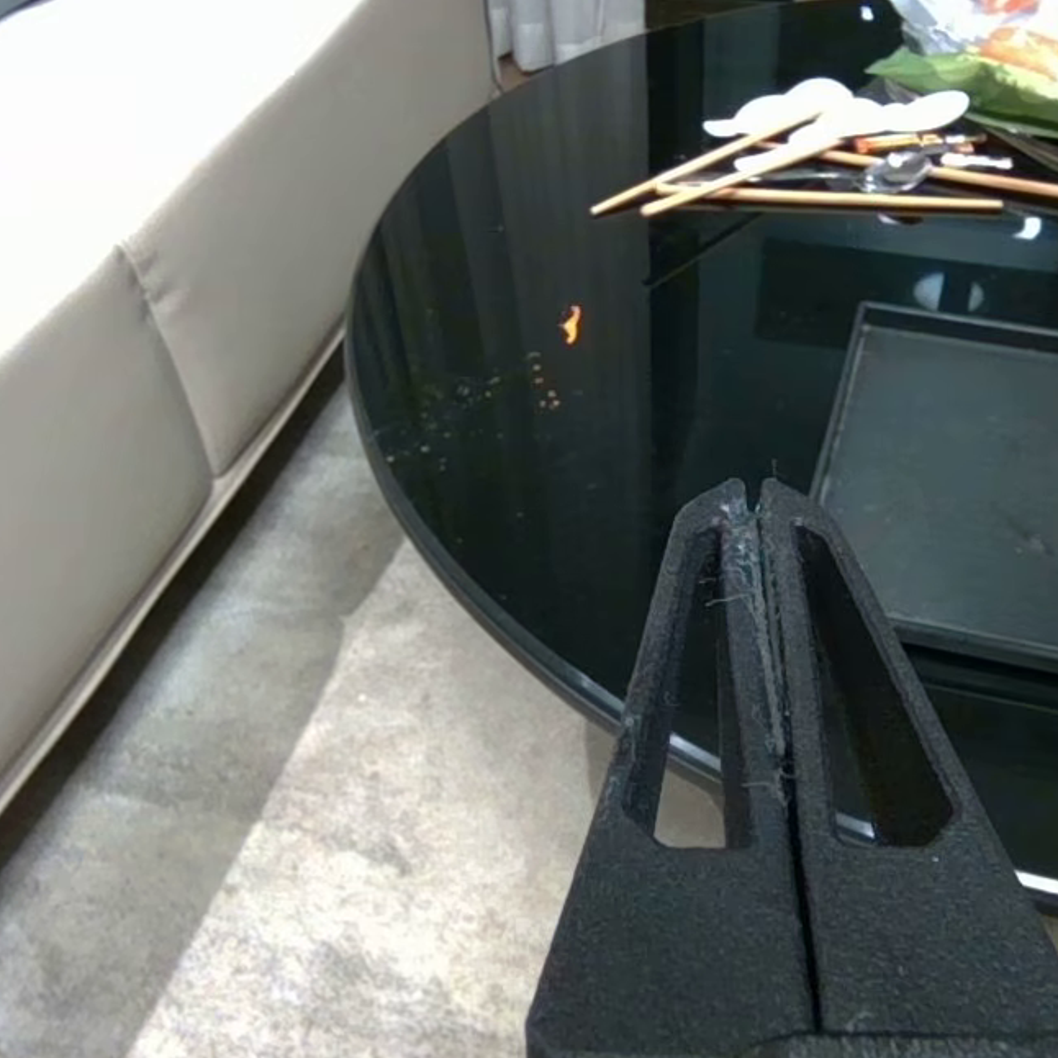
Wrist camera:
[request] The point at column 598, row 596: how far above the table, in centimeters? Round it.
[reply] Approx. 0cm.
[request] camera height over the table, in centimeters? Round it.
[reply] Approx. 38cm.
